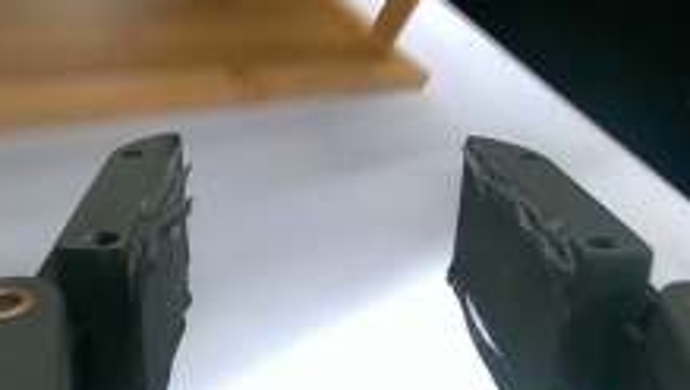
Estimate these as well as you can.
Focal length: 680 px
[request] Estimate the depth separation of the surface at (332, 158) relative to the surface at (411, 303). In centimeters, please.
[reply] 5.5
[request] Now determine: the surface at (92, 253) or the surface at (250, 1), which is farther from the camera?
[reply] surface at (250, 1)
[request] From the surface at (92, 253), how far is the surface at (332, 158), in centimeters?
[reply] 28.6
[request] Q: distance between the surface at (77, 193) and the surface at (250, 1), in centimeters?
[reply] 22.7
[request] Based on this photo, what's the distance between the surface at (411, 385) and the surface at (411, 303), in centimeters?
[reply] 4.5
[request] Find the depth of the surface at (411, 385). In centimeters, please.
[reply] 26.8
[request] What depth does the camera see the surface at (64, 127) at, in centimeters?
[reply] 27.7
